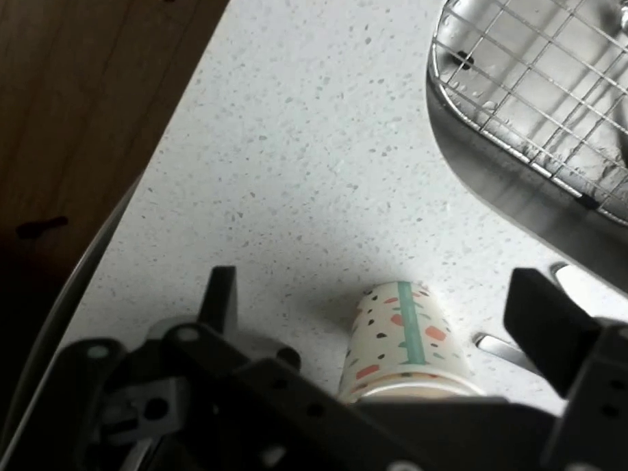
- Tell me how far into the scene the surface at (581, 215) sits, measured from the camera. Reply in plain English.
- Estimated at 52.6 cm.
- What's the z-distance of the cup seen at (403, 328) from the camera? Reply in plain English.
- Depth: 27.7 cm.
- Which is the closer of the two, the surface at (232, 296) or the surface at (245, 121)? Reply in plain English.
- The surface at (232, 296) is nearer.
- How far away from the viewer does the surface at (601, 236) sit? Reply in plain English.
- Maybe 51.5 cm.
